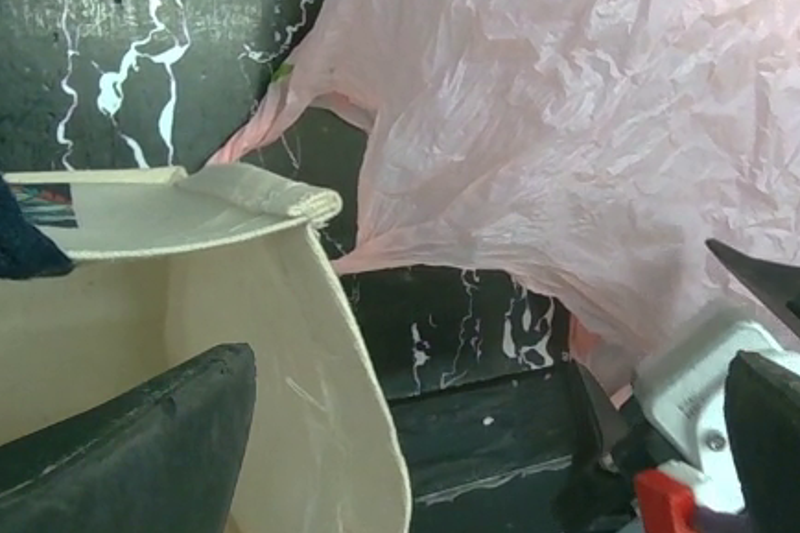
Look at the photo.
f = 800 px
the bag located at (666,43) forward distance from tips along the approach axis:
195 mm
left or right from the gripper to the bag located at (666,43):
right
